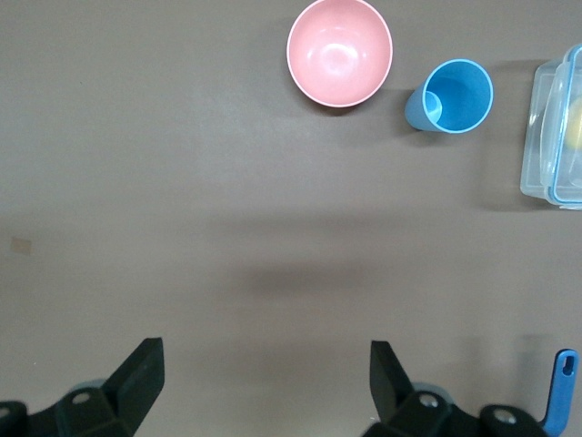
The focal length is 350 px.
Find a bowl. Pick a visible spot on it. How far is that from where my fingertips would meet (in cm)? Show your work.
Where the fingertips would meet: at (270, 348), depth ≈ 16.4 cm
Bowl: at (340, 40), depth ≈ 47.5 cm
Forward = object depth − fingertip depth = 47.5 − 16.4 = 31.1 cm
Right of the fingertips ≈ 7.5 cm
Down from the fingertips ≈ -30.3 cm
Distance = √(forward² + right² + down²) = √(31.1² + 7.5² + (-30.3)²) = 44.1 cm
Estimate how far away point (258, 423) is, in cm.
58.5
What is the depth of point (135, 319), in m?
0.552
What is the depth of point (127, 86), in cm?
49.7
